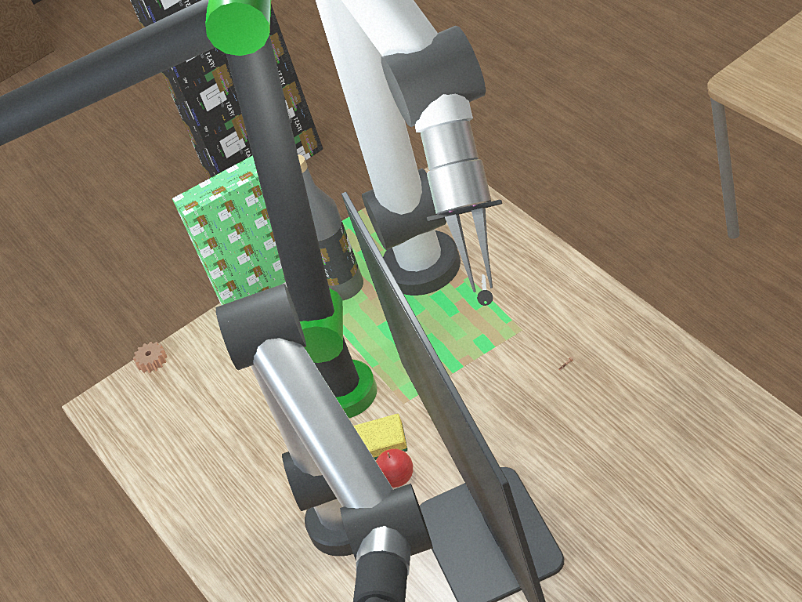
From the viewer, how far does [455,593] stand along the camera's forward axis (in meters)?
2.27

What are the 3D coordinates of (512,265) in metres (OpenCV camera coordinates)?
(0.196, -0.063, 2.728)

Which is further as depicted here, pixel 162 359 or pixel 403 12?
pixel 162 359

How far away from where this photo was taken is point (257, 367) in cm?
210.6

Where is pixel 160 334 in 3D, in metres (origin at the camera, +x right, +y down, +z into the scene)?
(-0.612, 0.085, 3.957)

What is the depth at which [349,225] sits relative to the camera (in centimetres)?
290.5

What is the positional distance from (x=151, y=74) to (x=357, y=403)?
69.2 centimetres

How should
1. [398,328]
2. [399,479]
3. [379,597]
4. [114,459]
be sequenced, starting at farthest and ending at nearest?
[114,459]
[399,479]
[398,328]
[379,597]

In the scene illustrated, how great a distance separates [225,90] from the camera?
4032 mm

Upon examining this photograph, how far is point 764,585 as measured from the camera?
2.17m

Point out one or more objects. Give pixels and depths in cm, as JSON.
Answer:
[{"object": "bottle", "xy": [332, 240], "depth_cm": 267.1}, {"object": "box", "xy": [233, 232], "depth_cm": 266.8}]

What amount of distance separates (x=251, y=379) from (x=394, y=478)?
0.40m

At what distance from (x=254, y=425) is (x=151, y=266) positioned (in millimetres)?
1626

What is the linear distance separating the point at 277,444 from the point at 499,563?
0.47 meters

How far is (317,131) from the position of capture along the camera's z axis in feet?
14.39

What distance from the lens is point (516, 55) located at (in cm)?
441.1

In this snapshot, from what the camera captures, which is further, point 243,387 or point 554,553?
point 243,387

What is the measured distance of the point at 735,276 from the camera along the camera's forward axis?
3623mm
